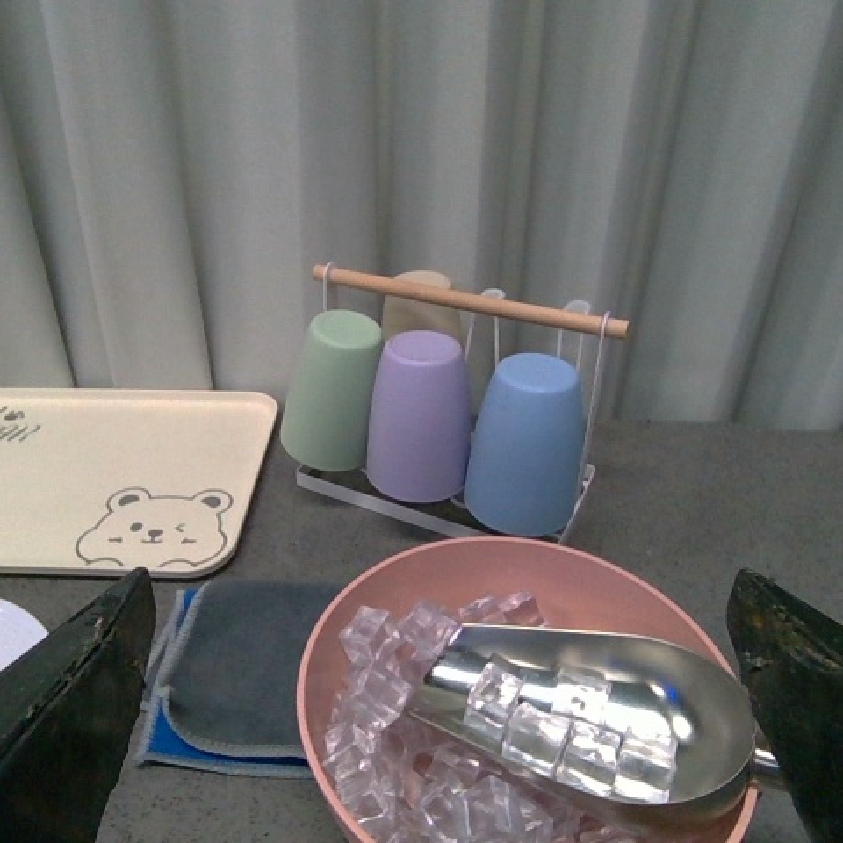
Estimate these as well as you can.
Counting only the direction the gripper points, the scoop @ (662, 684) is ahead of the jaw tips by 13.6 cm.
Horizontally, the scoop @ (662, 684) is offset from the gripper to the right.
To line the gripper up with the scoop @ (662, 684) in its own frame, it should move 12.2 cm to the right and 18.3 cm down.
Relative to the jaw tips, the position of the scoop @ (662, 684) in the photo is lower.
